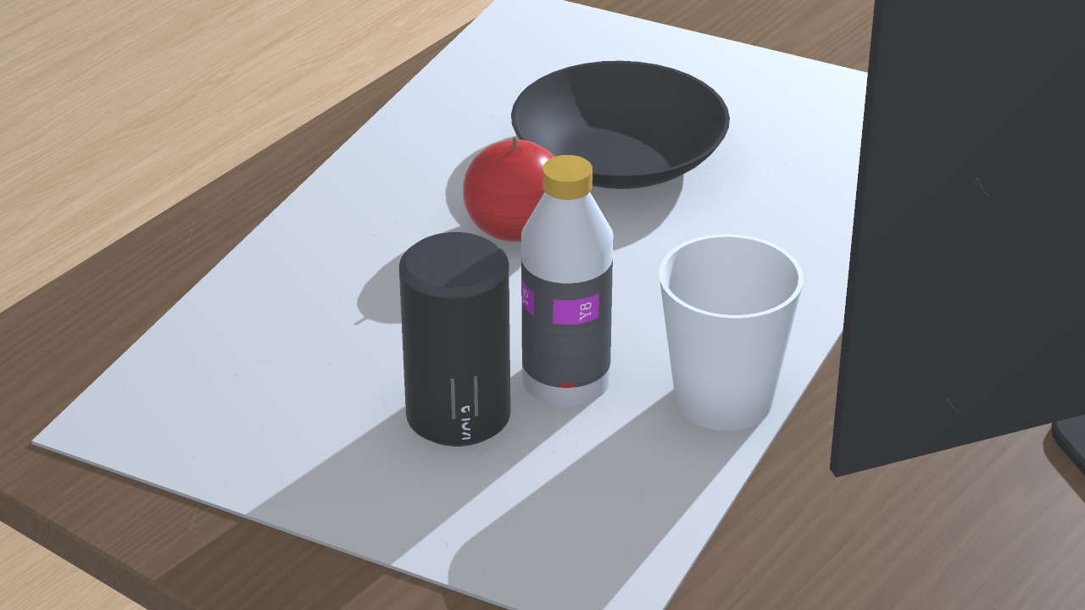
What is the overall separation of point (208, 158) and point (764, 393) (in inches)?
64.87

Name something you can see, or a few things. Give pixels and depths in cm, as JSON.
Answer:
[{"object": "cup", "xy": [724, 347], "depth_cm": 138.0}, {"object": "bottle", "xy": [566, 289], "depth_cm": 139.6}]

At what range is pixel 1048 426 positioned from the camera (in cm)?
143.8

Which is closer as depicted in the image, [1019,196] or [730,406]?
[1019,196]

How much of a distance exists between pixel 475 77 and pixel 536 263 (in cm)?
41.8

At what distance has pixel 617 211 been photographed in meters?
1.629

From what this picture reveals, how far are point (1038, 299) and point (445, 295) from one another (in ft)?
1.125

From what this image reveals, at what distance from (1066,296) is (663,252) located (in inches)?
15.42

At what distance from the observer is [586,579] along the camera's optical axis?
1.322 meters

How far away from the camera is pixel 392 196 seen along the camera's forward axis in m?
1.644

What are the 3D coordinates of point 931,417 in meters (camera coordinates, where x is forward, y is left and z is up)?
(1.272, -0.217, -0.063)

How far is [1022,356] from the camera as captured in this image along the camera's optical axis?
4.168 ft

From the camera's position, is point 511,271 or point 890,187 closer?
point 890,187

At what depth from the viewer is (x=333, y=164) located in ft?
5.507

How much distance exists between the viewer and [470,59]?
70.91 inches

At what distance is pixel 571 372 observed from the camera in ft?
4.706

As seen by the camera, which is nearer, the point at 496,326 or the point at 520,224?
the point at 496,326

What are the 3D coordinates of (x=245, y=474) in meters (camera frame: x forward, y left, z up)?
(1.397, 0.182, -0.104)
